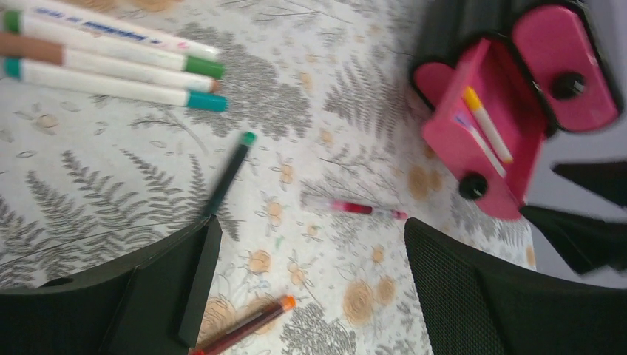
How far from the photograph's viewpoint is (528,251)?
1.935 feet

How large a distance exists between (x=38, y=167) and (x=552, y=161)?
2.646 ft

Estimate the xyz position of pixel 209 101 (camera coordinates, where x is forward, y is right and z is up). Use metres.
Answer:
(0.232, -0.077, 0.058)

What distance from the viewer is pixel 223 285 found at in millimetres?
226

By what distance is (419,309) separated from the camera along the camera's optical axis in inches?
14.21

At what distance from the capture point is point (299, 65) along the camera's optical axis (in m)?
0.305

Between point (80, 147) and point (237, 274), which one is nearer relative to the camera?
point (80, 147)

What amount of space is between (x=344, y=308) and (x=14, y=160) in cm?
25.9

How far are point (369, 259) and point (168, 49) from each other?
254mm

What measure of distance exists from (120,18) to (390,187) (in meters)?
0.288

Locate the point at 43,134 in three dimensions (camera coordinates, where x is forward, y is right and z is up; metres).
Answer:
(0.176, -0.152, 0.026)

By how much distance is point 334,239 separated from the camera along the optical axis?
0.979 ft

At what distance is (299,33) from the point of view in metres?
0.311

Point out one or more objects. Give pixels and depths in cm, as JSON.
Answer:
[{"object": "dark green pen", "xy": [225, 174], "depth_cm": 23.5}, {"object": "pink pen", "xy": [355, 208], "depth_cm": 31.0}, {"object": "orange cap", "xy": [288, 302], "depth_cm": 25.1}]

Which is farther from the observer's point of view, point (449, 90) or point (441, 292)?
point (449, 90)

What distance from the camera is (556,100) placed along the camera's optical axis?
0.361m

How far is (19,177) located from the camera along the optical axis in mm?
167

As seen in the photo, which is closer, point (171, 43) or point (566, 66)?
point (171, 43)
